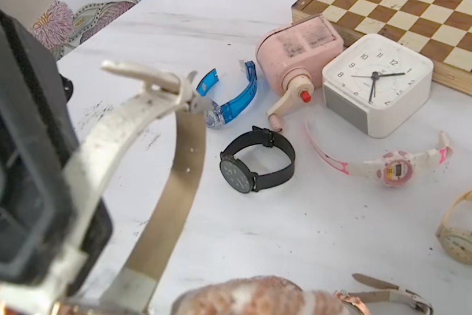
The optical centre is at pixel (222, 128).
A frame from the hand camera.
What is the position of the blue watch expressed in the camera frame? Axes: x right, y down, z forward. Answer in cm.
0.8, -0.2, 44.4
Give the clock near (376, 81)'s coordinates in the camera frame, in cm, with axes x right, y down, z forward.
16.3, -3.1, 39.4
